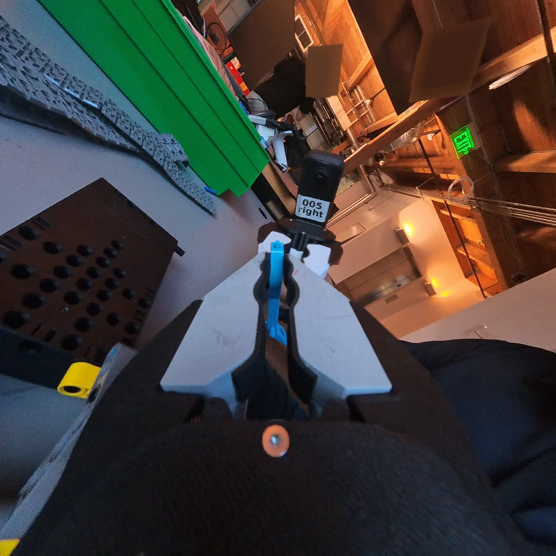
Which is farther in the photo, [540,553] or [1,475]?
[540,553]

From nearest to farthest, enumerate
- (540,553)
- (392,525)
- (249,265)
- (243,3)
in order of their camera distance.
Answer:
(392,525) → (249,265) → (540,553) → (243,3)

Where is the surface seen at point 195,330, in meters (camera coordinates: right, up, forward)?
(-0.029, -0.018, 0.081)

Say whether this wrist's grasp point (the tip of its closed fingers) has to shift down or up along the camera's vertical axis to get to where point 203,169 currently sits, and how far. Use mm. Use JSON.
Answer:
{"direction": "up", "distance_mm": 145}

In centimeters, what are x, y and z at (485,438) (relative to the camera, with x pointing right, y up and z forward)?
(20.3, -15.7, 22.8)

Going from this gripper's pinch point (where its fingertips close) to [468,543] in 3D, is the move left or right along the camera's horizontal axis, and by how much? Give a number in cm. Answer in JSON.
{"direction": "right", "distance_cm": 3.1}

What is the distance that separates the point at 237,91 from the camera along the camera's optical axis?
90.5cm

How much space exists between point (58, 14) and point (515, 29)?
13.460 ft

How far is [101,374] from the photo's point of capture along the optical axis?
7.9 centimetres

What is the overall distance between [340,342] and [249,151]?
0.328 meters

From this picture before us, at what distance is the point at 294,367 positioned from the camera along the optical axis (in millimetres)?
74

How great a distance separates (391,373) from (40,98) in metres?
0.235

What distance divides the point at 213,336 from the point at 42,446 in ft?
0.229

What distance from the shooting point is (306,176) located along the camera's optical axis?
10.33 inches

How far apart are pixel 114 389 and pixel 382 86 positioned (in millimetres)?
6149

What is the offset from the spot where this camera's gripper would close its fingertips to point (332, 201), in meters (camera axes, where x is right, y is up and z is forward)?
(0.064, 0.075, 0.122)

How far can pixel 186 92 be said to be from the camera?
285mm

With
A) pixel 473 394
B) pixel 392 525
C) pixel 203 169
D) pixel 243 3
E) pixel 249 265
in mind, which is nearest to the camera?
pixel 392 525

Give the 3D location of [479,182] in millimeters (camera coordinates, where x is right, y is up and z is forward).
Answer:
(3041, 1447, 3528)

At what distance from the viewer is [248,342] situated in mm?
77

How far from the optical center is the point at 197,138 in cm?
31.8

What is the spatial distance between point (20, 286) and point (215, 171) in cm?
31.5

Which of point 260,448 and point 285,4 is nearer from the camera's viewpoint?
point 260,448

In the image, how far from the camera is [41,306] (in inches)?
3.15

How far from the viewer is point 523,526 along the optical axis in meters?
0.177

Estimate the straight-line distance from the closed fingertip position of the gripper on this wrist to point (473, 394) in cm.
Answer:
29.5

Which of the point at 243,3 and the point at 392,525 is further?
the point at 243,3
